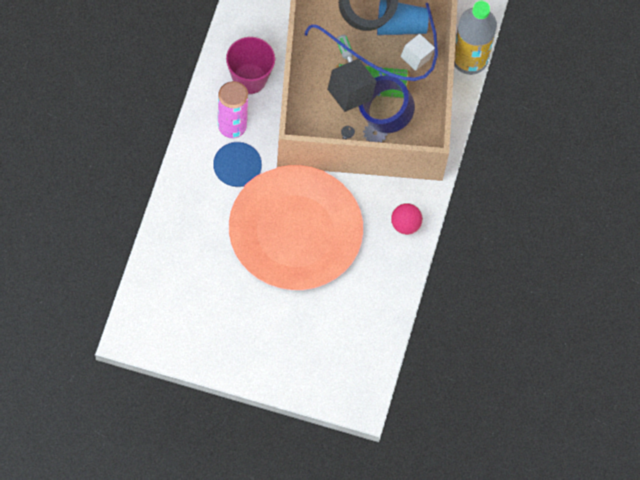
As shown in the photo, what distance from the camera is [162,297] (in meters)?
3.987

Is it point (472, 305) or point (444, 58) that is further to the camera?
point (472, 305)

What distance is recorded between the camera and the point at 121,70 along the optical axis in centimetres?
506.0

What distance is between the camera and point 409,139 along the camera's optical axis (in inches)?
162.30

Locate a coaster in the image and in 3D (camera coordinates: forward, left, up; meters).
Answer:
(237,164), at (4.087, 0.148, 0.135)

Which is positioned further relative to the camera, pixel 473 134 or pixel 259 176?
pixel 473 134

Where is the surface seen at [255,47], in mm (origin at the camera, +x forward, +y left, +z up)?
(4119, 117, 348)

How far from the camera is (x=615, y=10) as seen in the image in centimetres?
517.5

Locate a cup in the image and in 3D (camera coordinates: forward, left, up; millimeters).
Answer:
[404, 20], at (4150, -154, 400)

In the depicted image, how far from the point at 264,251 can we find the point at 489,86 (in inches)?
48.02

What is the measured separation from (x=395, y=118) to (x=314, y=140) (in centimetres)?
15.6

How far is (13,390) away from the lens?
15.633 ft

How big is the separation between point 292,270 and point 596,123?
1284 mm

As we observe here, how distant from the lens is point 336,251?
402.6 cm

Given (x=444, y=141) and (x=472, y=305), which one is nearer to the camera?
(x=444, y=141)

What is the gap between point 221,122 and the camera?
406.3 cm

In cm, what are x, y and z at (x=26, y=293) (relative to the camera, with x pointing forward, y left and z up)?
(484.9, 62.5, -11.4)

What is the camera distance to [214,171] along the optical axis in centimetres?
407.9

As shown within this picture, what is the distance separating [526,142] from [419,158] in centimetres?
106.5
